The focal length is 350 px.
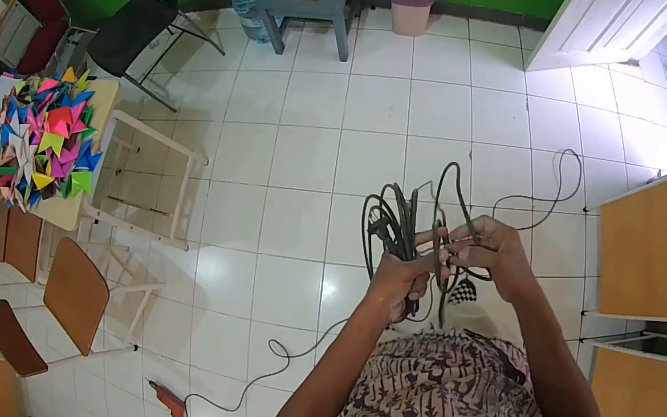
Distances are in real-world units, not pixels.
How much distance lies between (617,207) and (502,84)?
0.874 meters

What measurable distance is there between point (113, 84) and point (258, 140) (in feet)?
2.655

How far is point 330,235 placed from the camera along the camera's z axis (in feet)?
4.937

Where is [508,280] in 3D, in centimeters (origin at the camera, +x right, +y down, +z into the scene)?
(22.1, 9.6, 40.4)

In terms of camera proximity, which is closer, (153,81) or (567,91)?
(567,91)

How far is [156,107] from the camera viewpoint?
1.747 m

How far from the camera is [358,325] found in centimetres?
45.4

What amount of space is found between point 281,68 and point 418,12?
742mm

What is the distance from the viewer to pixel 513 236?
16.91 inches

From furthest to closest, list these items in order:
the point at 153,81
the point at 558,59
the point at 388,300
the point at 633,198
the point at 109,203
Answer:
the point at 153,81 → the point at 109,203 → the point at 558,59 → the point at 633,198 → the point at 388,300

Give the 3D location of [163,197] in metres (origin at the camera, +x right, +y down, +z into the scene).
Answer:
(-0.890, -0.044, 1.674)

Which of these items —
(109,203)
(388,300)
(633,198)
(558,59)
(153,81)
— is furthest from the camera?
(153,81)

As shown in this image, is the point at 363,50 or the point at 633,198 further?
the point at 363,50

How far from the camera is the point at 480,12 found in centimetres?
159.7

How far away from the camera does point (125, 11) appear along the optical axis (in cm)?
143.0

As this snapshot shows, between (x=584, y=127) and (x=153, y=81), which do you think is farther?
(x=153, y=81)

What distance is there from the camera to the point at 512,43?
154.7 cm

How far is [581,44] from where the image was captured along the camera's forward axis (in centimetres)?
127.4

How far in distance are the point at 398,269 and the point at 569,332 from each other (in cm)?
133.8

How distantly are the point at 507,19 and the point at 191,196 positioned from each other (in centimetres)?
190.2

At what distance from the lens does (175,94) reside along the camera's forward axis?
175.3 centimetres

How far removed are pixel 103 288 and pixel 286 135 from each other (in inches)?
42.12

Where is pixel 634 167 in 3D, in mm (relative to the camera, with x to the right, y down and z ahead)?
(1567, -183, 1331)
